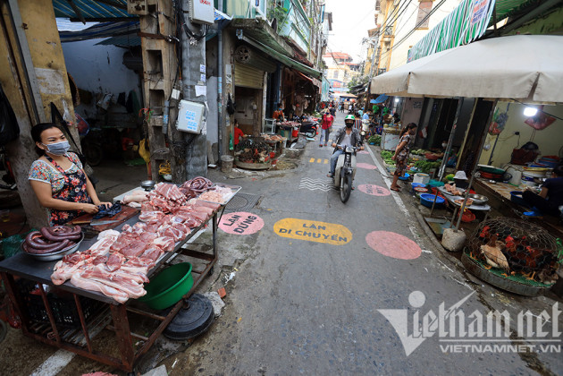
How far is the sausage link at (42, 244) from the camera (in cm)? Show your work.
Opposite edges: (28, 234), (64, 246)
Physical span: about 35.1 cm
Apparent span = sqrt((64 - 28)^2 + (246 - 234)^2) = 38 px
Focal length: about 250 px
Depth = focal length * physical span / apparent span = 250 * 35.1 / 38 = 230.9 cm
